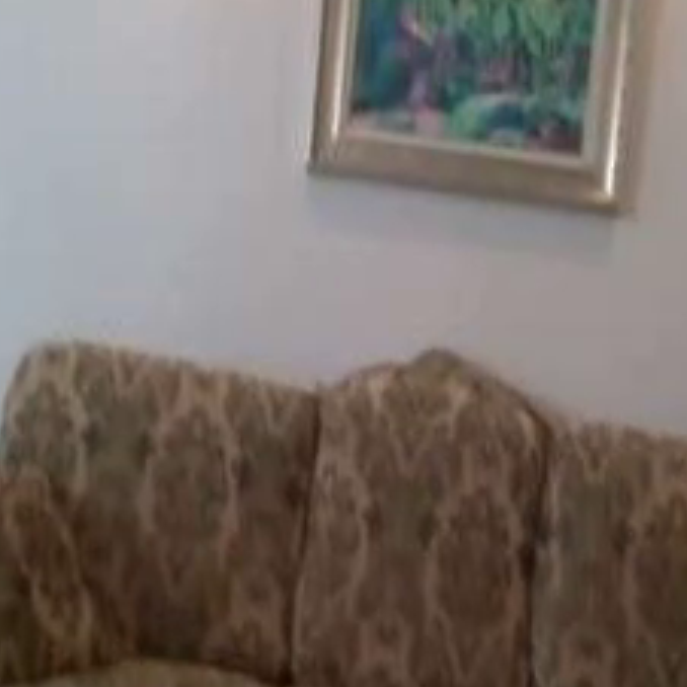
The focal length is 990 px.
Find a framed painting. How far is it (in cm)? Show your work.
Position in the image: (481, 1)
Edges: (323, 8), (632, 36)
Apparent span = √((632 − 323)² + (36 − 8)²) = 310 px
Real span ≈ 78.4 cm
Depth = focal length × real span / apparent span = 990 × 78.4 / 310 = 250.4 cm
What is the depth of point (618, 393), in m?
2.505
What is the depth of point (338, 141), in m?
2.552
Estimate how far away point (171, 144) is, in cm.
259.9
